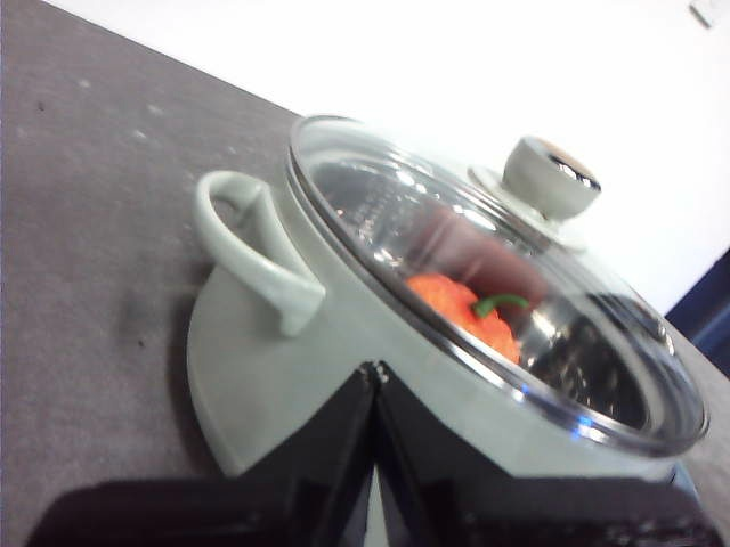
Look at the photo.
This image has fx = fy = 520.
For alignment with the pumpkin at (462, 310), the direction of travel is right.
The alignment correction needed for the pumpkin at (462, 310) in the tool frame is 5.0 centimeters right and 4.9 centimeters down.
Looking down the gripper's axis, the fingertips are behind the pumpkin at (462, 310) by 14.8 centimeters.
